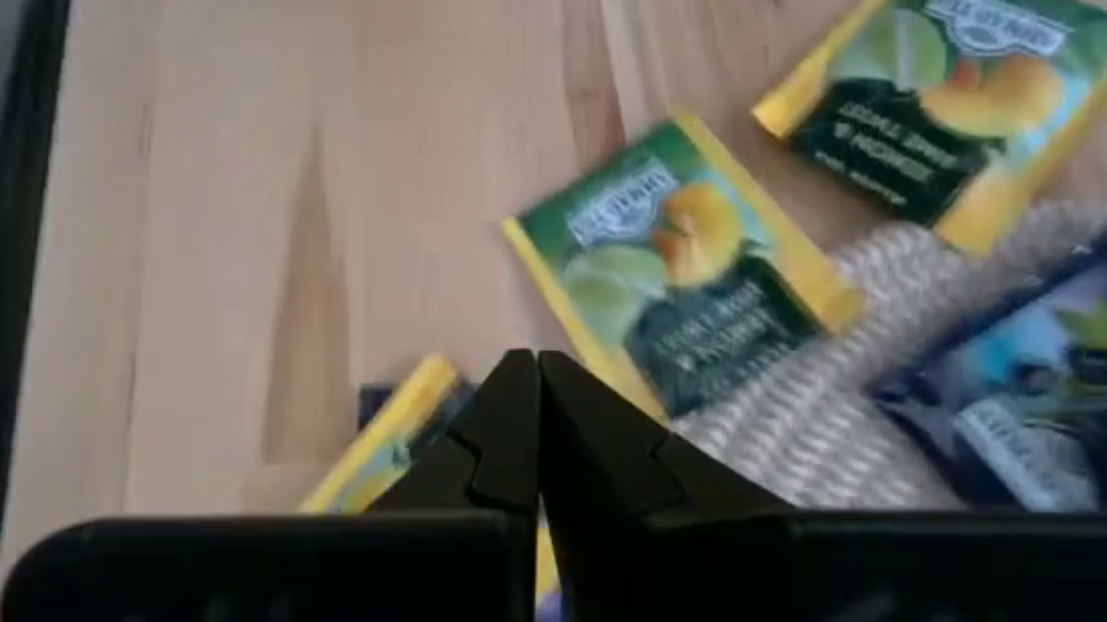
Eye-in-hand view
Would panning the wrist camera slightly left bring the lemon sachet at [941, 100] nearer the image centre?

no

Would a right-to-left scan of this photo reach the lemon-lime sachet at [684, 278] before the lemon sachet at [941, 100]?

no

